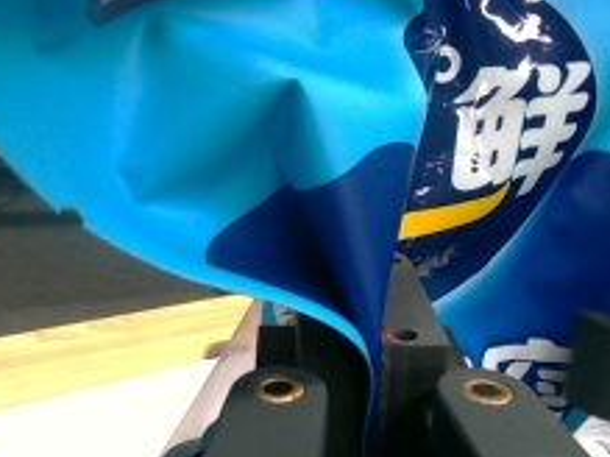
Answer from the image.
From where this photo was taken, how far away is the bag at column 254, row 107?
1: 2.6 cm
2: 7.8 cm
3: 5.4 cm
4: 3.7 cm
2

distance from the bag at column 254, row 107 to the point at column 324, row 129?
0.9 cm

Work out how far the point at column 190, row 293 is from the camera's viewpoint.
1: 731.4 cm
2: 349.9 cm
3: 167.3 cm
3

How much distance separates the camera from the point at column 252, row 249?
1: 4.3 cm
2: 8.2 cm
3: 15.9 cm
2

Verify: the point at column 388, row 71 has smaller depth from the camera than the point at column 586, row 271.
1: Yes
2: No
1

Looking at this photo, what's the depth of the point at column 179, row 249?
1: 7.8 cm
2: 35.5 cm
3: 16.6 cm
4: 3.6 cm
1

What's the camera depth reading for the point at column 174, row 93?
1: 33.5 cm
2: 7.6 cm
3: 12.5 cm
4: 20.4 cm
2

